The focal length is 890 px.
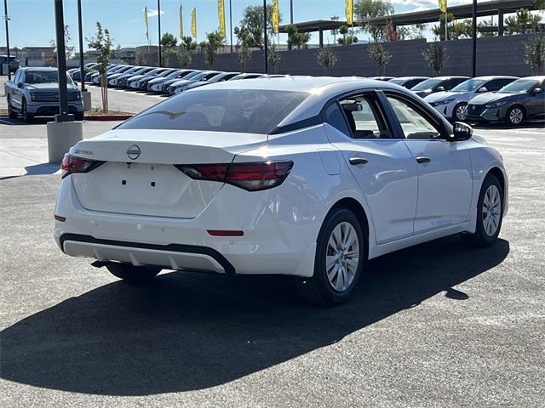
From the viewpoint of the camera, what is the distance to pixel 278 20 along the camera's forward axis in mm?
70875

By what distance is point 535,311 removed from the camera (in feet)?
20.5

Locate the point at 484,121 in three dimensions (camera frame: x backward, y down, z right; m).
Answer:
(-27.45, -2.55, 6.52)

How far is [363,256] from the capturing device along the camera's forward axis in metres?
6.70

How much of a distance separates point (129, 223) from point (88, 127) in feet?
71.6

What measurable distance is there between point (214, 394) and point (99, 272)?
323 centimetres

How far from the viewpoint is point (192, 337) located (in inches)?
223

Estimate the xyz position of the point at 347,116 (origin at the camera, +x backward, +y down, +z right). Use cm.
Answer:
(-685, -67, 58)

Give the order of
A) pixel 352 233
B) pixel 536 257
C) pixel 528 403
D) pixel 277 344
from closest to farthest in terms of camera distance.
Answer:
pixel 528 403, pixel 277 344, pixel 352 233, pixel 536 257

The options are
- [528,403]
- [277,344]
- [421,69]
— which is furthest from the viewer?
[421,69]

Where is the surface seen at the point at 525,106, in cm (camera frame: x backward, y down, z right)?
(-2750, -300, 779)

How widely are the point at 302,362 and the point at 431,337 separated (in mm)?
960

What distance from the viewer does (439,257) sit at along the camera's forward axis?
8234mm

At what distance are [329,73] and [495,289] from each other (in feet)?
213

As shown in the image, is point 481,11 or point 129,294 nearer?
point 129,294

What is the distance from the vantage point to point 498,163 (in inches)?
340

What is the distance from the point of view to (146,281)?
7.21 m

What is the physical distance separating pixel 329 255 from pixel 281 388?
1.73 meters

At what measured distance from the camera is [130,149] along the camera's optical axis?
5887mm

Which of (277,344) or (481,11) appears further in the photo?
(481,11)

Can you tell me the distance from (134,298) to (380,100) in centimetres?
253

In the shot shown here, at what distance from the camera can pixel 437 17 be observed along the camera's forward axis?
73.3 meters

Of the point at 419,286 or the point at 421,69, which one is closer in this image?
the point at 419,286
